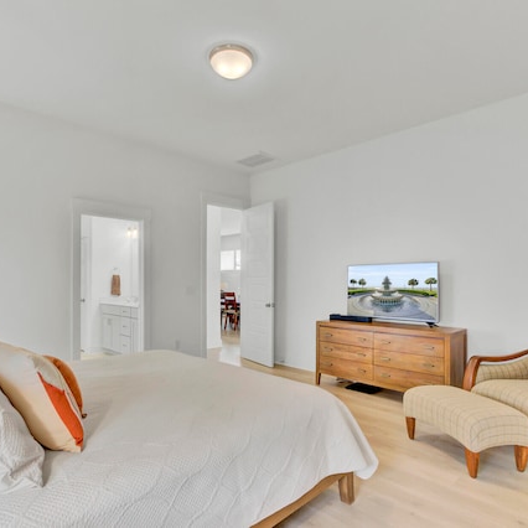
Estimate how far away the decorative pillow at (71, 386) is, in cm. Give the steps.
Endpoints: (46, 354), (85, 417)
Actual size ≈ 33.0 cm
Size in the image = sqrt((85 - 46)^2 + (417 - 354)^2) = 74 px
Focal length ≈ 380 px
Distance = focal length * actual size / size in the image = 380 * 33.0 / 74 = 169.5 cm
